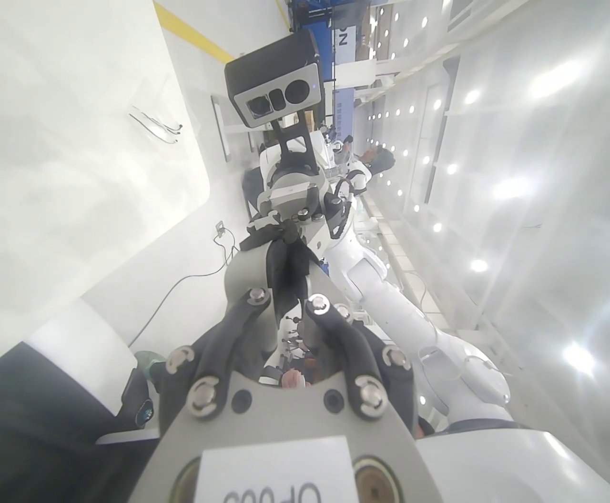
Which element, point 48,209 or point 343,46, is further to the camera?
point 343,46

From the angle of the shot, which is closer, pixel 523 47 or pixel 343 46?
pixel 523 47

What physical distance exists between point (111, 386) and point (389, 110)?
8.42 metres

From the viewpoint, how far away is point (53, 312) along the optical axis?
226 millimetres

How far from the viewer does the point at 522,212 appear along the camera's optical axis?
343.4 centimetres

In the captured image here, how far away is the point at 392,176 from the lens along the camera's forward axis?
677.2cm

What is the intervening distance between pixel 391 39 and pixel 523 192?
511.4 cm

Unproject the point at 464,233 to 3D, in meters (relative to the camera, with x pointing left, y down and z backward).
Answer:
(-3.643, -0.345, -4.521)

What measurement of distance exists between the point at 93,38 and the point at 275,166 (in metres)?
0.29

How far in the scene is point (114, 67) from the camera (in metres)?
0.30

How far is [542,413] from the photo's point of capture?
3455 mm

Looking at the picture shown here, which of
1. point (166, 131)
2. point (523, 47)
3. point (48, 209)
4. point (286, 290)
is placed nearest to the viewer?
point (286, 290)

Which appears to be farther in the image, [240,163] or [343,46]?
[343,46]

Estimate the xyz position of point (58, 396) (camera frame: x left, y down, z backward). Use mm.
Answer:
(521, 326, -472)

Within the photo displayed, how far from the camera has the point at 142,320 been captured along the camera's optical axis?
1.10 m

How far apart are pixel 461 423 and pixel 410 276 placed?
6.33 metres

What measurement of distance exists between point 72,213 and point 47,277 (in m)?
0.07

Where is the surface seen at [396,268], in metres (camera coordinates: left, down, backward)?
(-3.051, 0.562, -6.256)

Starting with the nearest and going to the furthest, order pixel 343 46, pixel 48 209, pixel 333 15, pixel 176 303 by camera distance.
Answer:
pixel 48 209, pixel 176 303, pixel 333 15, pixel 343 46

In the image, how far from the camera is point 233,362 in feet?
0.23

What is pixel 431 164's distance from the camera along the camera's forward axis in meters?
5.45

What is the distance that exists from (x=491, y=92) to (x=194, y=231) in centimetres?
556.5

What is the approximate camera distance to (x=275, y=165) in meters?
0.25
